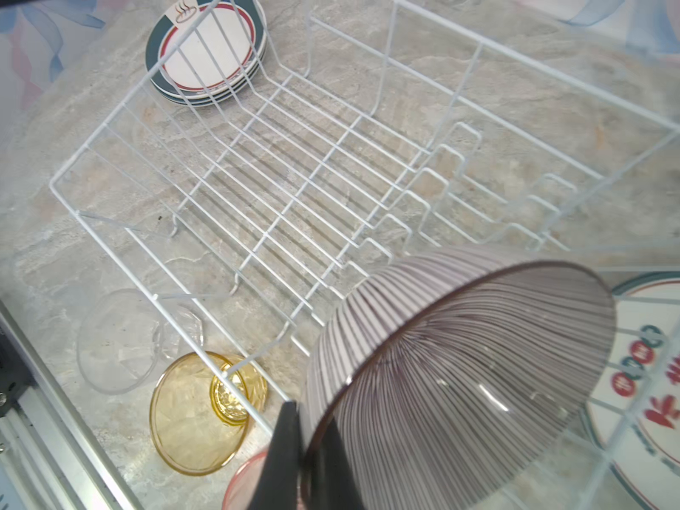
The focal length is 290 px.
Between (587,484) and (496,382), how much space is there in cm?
23.2

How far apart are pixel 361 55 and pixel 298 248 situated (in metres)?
0.265

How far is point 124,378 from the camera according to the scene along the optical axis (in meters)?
0.302

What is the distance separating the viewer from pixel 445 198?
0.341 m

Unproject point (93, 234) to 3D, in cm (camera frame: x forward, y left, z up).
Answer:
(22.4, 21.4, 1.7)

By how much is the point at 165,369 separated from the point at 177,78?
36.3cm

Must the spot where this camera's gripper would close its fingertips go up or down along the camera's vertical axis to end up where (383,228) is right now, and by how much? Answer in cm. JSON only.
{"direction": "up", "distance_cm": 7.9}

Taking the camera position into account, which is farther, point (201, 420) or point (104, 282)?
point (104, 282)

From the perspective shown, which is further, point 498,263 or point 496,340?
point 496,340

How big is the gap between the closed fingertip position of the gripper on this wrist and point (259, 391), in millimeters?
232

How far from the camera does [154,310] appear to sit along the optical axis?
0.320 metres

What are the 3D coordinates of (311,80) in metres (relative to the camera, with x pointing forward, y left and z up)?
(0.388, 0.041, 0.223)

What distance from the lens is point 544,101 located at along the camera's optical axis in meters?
0.366

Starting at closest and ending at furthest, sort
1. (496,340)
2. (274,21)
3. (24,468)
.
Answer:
1. (496,340)
2. (24,468)
3. (274,21)

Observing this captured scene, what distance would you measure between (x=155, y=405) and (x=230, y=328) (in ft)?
0.372

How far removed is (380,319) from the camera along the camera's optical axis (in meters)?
0.075

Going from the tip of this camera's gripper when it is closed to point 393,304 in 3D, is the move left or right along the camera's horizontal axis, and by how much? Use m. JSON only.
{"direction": "right", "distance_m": 0.027}

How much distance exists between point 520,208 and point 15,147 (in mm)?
711

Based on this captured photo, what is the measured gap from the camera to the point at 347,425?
0.400ft

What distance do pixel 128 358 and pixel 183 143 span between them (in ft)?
0.883

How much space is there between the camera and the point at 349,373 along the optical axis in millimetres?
68

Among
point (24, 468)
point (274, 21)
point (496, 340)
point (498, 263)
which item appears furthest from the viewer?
point (274, 21)

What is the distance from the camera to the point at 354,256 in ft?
1.076

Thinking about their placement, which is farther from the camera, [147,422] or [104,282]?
[104,282]

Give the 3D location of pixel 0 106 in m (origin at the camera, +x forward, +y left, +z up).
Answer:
(0.416, 0.578, 0.240)

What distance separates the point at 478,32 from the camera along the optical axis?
15.53 inches

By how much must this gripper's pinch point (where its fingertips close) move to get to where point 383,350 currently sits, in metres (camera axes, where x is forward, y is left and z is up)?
(-0.025, -0.023, 0.029)
